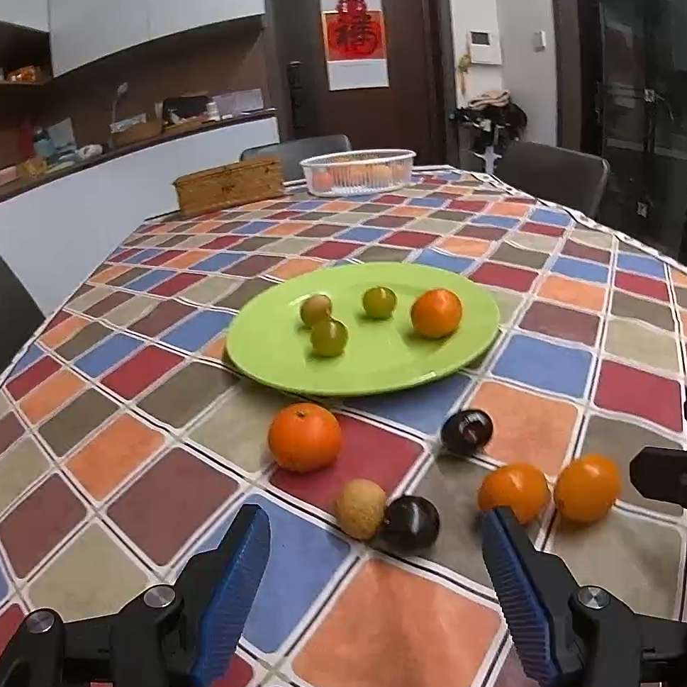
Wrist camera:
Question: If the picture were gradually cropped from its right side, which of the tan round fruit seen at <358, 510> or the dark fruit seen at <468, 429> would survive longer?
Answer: the tan round fruit

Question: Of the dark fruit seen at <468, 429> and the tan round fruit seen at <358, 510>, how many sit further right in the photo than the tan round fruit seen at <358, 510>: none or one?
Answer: one

